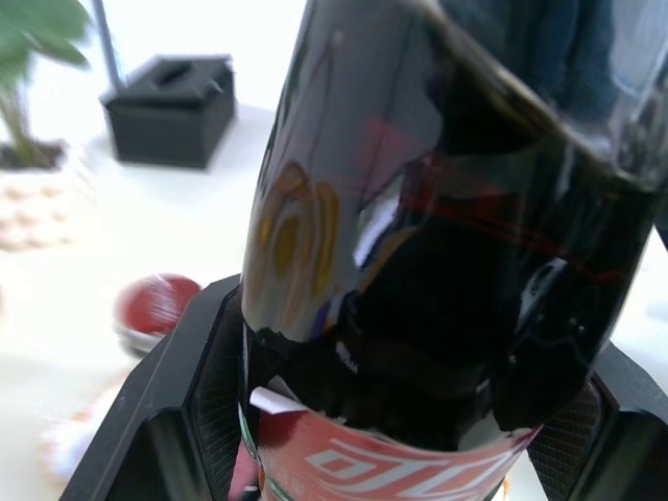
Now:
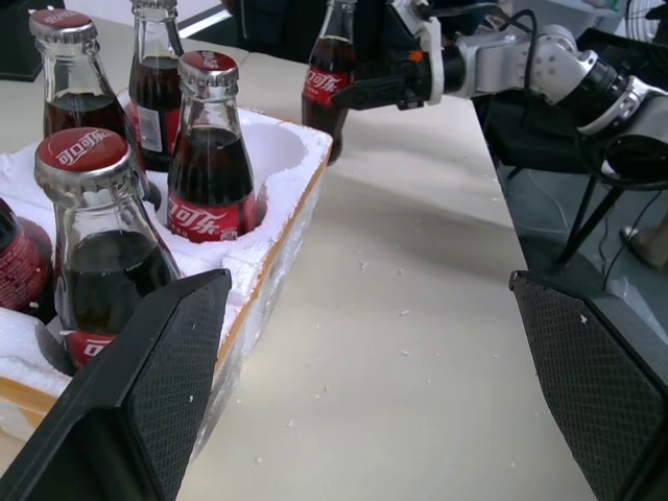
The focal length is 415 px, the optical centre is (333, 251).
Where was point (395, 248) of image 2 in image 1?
hidden
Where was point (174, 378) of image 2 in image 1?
on the gripper
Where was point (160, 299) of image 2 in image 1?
on the gripper
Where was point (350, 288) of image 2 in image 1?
hidden
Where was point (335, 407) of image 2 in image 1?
out of view
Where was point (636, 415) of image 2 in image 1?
on the gripper
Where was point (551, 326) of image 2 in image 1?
on the gripper
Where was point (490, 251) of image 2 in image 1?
out of view
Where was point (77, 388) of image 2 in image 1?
on the gripper
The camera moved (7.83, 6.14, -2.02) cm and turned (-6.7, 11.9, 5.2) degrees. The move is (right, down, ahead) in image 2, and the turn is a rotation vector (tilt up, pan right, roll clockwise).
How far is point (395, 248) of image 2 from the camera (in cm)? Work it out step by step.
Match in image 1: hidden, so can't triangulate
Estimated depth ≈ 39.5 cm
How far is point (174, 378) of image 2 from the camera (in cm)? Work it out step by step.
Match in image 1: it moves with the camera, so can't triangulate
Estimated depth ≈ 6.9 cm
